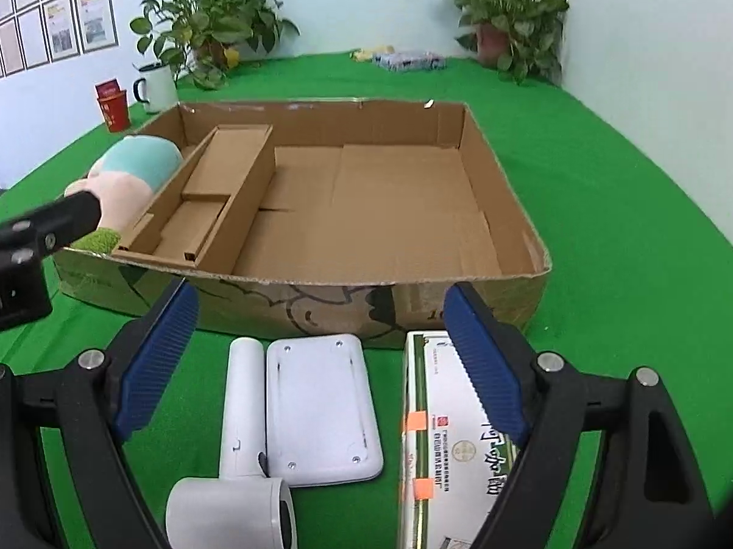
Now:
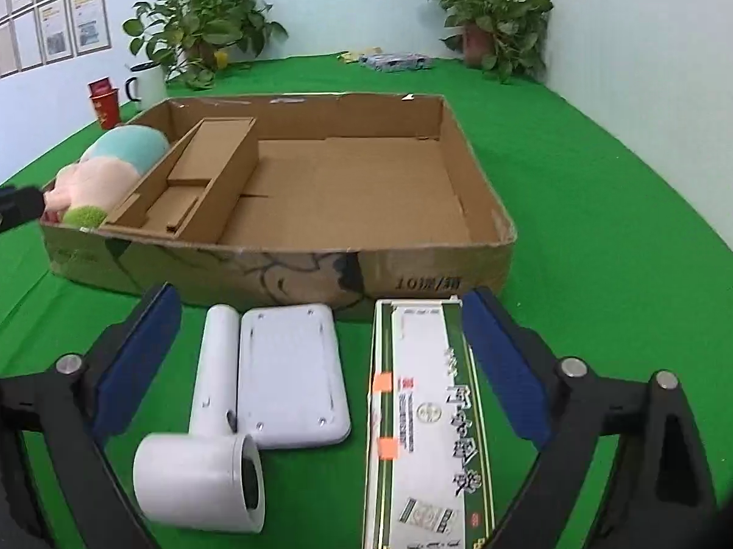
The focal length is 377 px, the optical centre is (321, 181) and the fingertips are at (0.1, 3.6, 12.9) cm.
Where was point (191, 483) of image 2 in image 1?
[228, 530]
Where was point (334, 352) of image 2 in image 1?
[364, 385]
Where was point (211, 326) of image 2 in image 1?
[236, 361]
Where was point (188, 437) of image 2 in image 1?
[221, 482]
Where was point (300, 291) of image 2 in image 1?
[329, 322]
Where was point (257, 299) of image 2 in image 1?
[283, 329]
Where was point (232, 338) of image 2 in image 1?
[259, 373]
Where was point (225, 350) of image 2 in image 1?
[252, 388]
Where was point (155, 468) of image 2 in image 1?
[190, 514]
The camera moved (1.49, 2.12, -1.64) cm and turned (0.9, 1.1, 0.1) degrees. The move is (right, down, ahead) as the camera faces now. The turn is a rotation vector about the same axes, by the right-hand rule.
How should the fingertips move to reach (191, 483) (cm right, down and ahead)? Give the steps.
Same point in image 1: (228, 530)
Lens distortion: too large to triangulate
Depth ~ 11.8 cm
Right of the camera ~ -5.7 cm
Down from the camera ~ 13.3 cm
Offset = (right, down, depth) - fingertips = (-5.7, 13.3, 11.8) - (0.1, 3.6, 12.9) = (-5.8, 9.7, -1.1) cm
Between the fingers? no
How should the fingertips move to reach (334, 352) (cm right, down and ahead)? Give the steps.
Same point in image 1: (364, 385)
Lens distortion: too large to triangulate
Depth ~ 21.9 cm
Right of the camera ~ 0.8 cm
Down from the camera ~ 10.8 cm
Offset = (right, down, depth) - fingertips = (0.8, 10.8, 21.9) - (0.1, 3.6, 12.9) = (0.7, 7.2, 9.0) cm
Between the fingers? no
